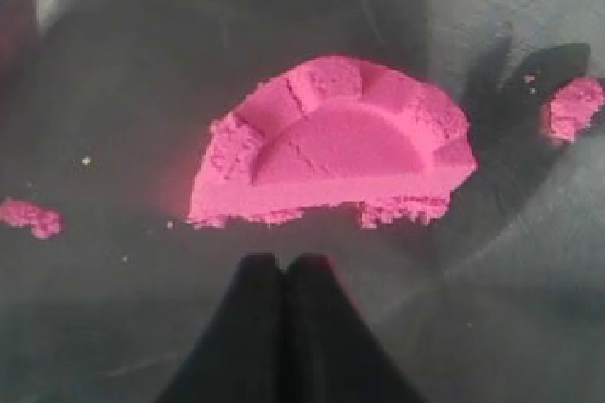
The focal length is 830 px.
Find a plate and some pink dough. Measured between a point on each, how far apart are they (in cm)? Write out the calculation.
Plate: pixel (571, 315), depth ≈ 22.1 cm
Pink dough: pixel (340, 131), depth ≈ 19.4 cm
Difference across the image ≈ 8.0 cm
Depth difference = 22.1 - 19.4 = 2.7 cm
Total distance = √(difference across the image² + depth difference²) = √(8.0² + 2.7²) = 8.4 cm
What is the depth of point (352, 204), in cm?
21.5
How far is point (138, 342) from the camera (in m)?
0.20
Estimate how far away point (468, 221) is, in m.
0.22
